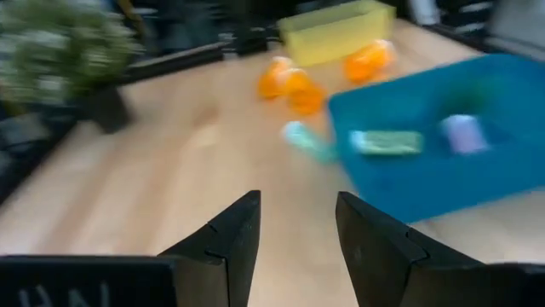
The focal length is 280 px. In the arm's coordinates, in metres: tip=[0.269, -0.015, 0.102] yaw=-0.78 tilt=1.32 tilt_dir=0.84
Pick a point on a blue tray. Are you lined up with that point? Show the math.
Blue tray: at (427, 184)
Spot straight below the gripper: below the image
Offset right in the image ≈ 0.084 m
Offset up in the image ≈ 0.065 m
Image right, in the arm's axes = (cos(yaw), sin(yaw)) = (cos(-0.78), sin(-0.78)) = (0.711, -0.703)
Image up, in the arm's axes = (-sin(yaw), cos(yaw)) = (0.703, 0.711)
Move = offset right × image right + offset up × image up = 0.084 × (0.711, -0.703) + 0.065 × (0.703, 0.711) = (0.105, -0.013) m
New position = tip + move = (0.269, -0.015) + (0.105, -0.013) = (0.374, -0.028) m
Distance to move = √(0.105² + (-0.013)²) = 0.106 m
Lined up (within 0.02 m)? 0.106 ≥ 0.02, so no
